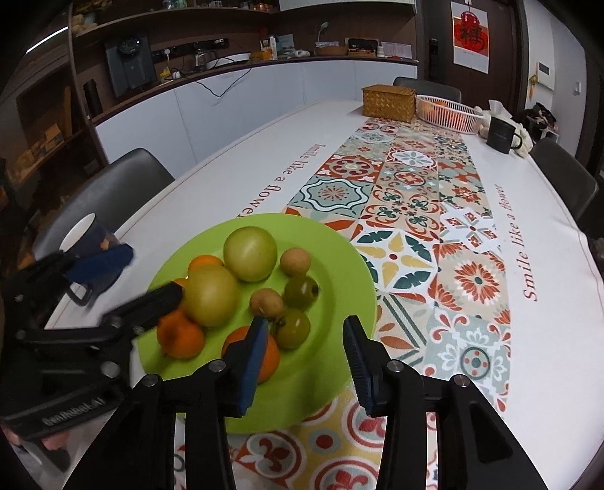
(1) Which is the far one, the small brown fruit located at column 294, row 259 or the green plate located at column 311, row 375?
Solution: The small brown fruit is more distant.
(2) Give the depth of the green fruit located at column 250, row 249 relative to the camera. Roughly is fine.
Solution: Close to 19 cm.
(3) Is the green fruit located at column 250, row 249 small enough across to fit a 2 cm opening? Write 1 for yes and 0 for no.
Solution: 0
